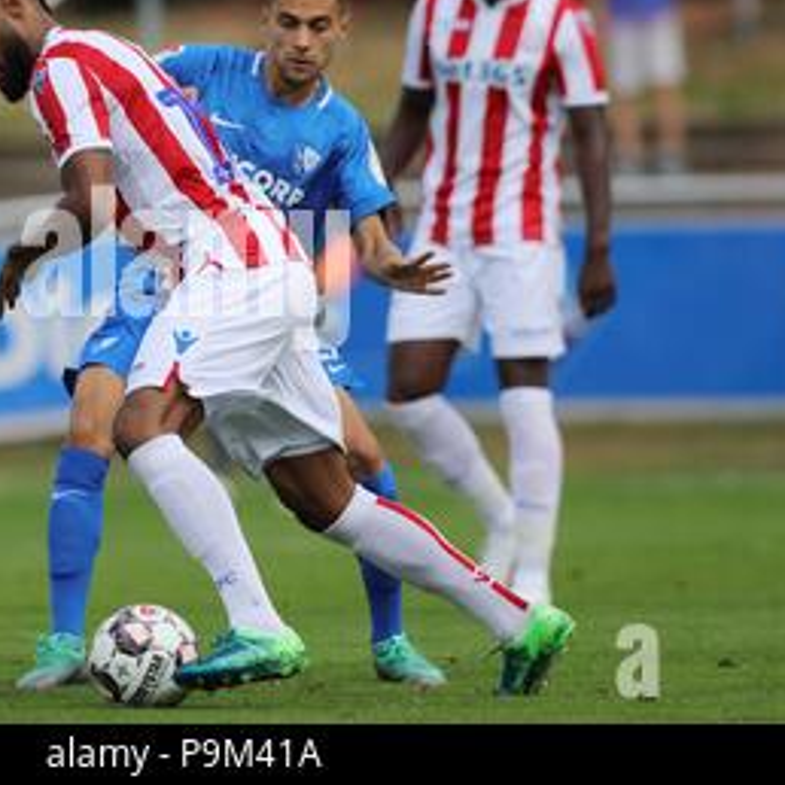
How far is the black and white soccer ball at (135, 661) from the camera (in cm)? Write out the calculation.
Edge pixels: (87, 655), (198, 655)
Physical span ≈ 29.1 cm
Span in the image = 198 - 87 = 111 px
Focal length ≈ 6530 px
Depth = focal length * physical span / span in the image = 6530 * 29.1 / 111 = 1711.9 cm
